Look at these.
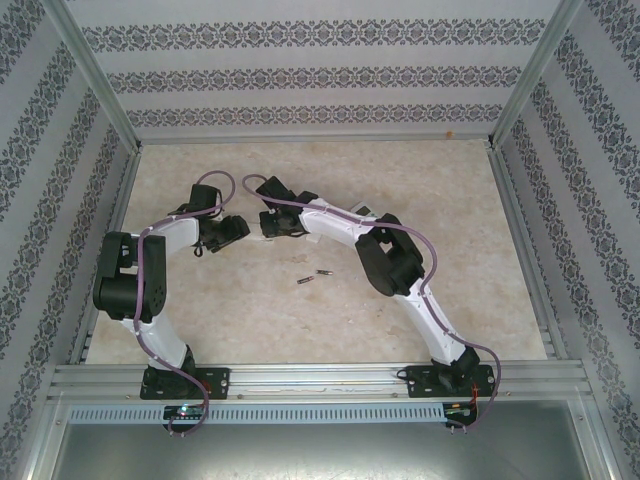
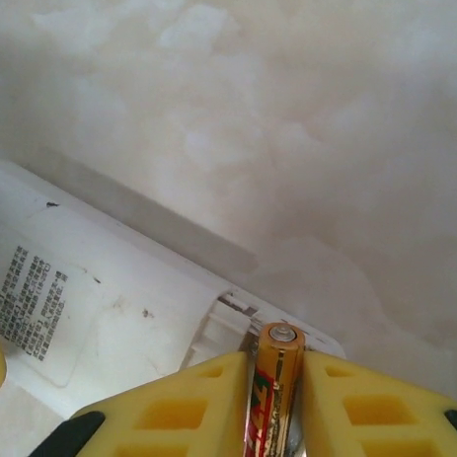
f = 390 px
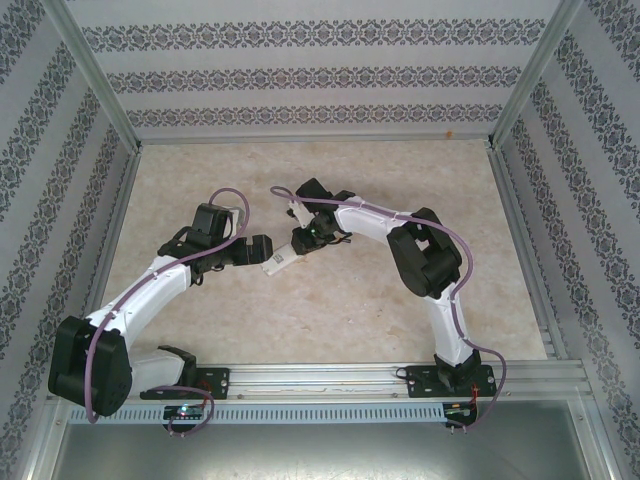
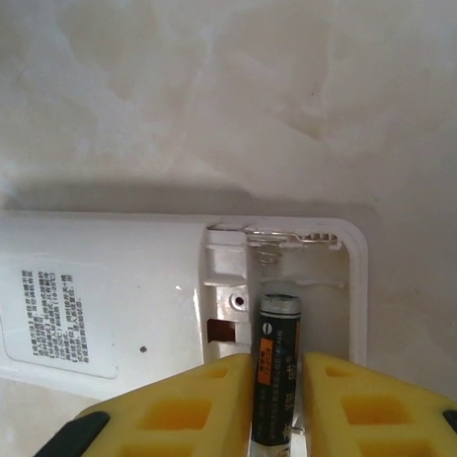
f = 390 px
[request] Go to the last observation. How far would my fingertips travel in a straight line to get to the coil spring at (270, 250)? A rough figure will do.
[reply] 3 centimetres.
